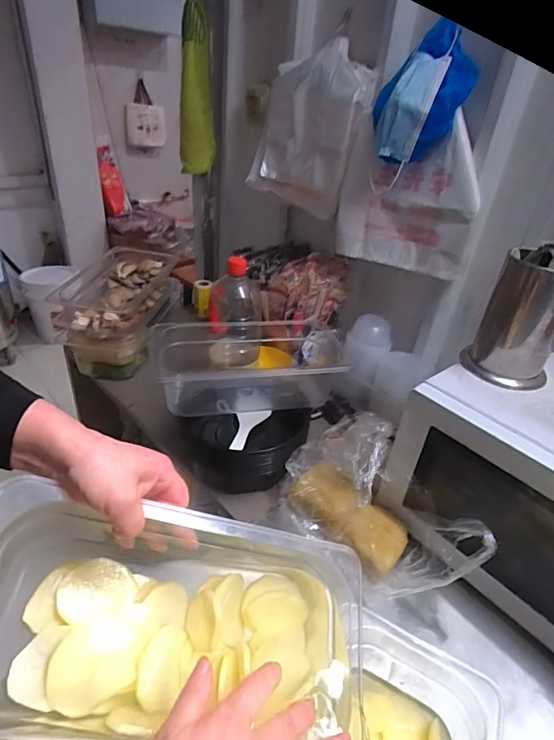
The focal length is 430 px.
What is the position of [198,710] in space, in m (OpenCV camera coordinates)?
(-0.053, 0.231, 0.291)

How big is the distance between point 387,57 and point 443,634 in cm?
99.9

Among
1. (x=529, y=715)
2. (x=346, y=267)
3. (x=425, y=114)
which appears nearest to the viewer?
(x=529, y=715)

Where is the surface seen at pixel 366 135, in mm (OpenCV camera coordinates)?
(182, -477, 876)

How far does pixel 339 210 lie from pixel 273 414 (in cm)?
49.5

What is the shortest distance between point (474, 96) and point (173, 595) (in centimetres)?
88.2

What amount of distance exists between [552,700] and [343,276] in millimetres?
818

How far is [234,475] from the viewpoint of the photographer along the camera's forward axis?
0.698 metres

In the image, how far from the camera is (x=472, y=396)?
592 millimetres

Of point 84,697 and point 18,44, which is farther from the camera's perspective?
point 18,44

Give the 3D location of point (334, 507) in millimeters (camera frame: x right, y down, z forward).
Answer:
(86, 206, 644)

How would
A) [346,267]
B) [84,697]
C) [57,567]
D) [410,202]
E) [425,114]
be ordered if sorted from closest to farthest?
[84,697], [57,567], [425,114], [410,202], [346,267]

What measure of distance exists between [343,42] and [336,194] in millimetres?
359

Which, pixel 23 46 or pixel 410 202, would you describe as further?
pixel 23 46

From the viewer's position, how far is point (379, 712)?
448 mm

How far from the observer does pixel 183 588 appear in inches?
16.22

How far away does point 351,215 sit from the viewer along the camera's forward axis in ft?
3.037

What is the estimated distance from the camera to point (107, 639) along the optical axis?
1.185ft

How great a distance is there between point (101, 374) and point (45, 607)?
2.139ft

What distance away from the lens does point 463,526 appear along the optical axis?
0.537 metres

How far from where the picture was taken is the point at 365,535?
60.9cm

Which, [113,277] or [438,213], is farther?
[113,277]

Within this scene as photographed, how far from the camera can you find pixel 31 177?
2246 millimetres
